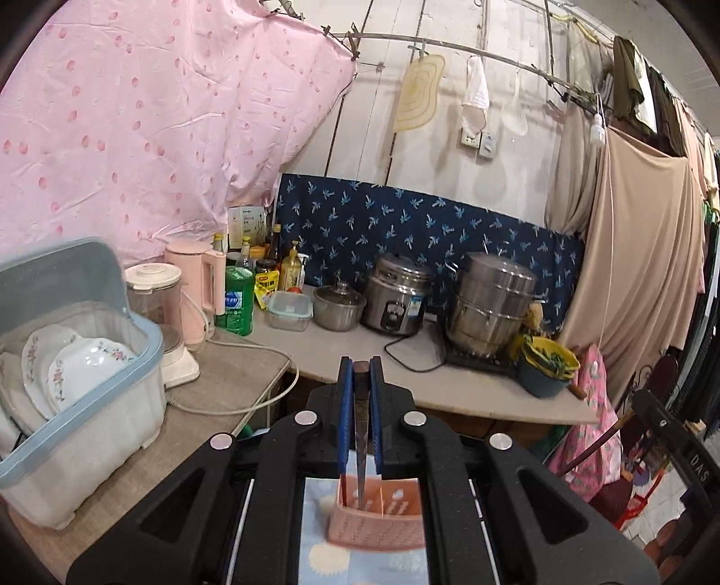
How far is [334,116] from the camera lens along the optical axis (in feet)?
3.72

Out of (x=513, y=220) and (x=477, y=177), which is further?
(x=477, y=177)

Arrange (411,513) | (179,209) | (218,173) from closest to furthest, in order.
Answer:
(411,513)
(179,209)
(218,173)

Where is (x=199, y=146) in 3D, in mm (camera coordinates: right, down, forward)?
(-447, -403, 592)

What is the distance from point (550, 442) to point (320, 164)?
5.216 ft

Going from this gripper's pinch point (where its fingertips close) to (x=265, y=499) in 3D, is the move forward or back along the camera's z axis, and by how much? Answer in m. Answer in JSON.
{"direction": "back", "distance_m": 0.089}

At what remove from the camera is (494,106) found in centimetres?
100.4

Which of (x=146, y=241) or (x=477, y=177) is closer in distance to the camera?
(x=146, y=241)

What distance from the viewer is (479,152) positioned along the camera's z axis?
3.512ft

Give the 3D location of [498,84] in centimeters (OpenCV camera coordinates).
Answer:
(68.2, -102.9, 95.7)

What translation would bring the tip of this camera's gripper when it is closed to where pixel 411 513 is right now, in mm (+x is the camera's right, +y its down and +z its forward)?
(82, 322, 204)

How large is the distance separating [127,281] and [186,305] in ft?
0.57

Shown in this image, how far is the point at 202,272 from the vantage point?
22.96 inches

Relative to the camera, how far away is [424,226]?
3.664ft

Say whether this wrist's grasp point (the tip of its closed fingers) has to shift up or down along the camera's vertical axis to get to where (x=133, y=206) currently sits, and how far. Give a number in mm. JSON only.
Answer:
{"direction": "up", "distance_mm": 229}

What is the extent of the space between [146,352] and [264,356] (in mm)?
391

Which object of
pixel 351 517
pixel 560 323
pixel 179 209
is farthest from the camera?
pixel 560 323

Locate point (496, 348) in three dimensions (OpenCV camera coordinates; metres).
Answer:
(0.461, 0.193, 0.852)

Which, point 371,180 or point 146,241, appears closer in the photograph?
point 146,241

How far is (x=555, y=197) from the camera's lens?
1046 millimetres

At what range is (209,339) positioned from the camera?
2.168 ft

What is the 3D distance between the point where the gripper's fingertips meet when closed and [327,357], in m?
0.67

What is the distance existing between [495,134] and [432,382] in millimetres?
1135

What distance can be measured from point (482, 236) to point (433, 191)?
1.004 feet

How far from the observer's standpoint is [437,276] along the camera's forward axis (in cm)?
117.9

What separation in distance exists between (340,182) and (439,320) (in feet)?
2.46

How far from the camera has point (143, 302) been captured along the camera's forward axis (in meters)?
0.41
